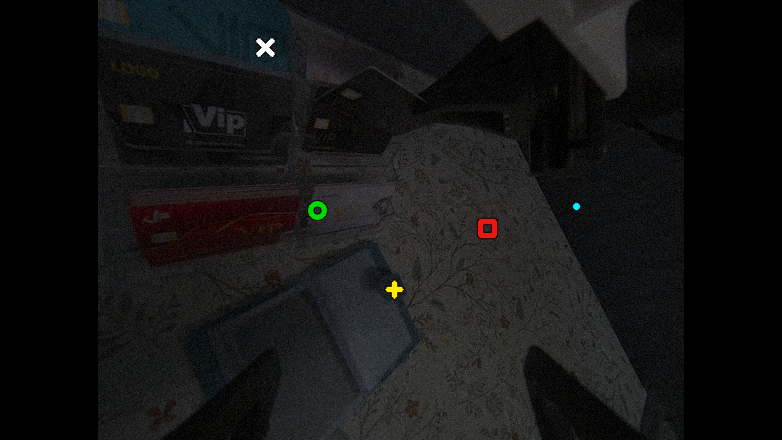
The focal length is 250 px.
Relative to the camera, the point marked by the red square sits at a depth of 41 cm.
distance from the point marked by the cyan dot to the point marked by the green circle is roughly 67 cm
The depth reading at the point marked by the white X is 16 cm.
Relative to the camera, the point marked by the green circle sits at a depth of 21 cm.
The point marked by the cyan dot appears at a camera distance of 61 cm.
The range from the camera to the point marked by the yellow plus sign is 23 cm.
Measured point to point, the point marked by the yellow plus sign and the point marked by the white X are 20 cm apart.
